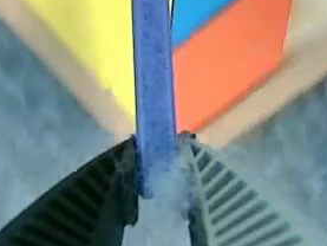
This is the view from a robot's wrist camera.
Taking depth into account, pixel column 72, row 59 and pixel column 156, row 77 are 0.05 m apart.
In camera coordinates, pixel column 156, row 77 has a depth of 0.13 m.
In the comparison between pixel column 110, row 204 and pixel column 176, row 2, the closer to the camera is pixel column 110, row 204.
